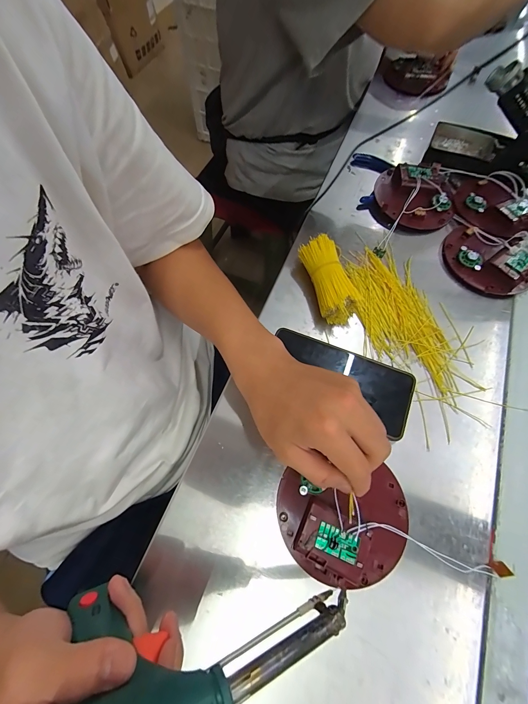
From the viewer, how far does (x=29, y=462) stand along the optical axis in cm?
22.3

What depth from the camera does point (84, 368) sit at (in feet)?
0.694

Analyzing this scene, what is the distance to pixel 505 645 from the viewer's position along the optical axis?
240 millimetres

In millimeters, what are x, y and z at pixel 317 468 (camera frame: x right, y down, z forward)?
(42, 92, 226)

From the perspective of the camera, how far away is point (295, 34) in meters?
0.371

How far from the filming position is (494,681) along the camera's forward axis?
0.232 metres

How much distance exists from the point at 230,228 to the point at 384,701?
57.32 inches

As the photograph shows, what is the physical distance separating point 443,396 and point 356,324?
0.126 meters

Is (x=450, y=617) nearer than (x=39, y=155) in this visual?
No

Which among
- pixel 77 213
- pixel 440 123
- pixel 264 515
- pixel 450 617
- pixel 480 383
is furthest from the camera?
pixel 264 515

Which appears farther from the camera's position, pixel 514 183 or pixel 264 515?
pixel 264 515

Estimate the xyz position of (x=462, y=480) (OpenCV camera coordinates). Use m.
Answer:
(0.198, 0.130, 0.286)

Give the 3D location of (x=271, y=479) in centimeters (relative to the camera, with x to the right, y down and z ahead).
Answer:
(1.9, 31.6, 70.7)

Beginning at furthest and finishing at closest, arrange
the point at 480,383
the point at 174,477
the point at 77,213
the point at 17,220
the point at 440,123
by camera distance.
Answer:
the point at 440,123
the point at 174,477
the point at 480,383
the point at 77,213
the point at 17,220

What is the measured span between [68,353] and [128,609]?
0.191m

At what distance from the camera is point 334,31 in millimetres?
318

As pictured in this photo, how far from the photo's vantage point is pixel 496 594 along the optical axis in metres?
0.255

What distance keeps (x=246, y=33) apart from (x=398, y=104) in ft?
1.081

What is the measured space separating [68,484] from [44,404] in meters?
0.108

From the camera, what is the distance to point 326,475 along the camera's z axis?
0.226 meters

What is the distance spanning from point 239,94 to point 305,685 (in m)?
0.856

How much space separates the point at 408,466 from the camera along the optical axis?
0.969 ft

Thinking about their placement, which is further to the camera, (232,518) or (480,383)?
(232,518)
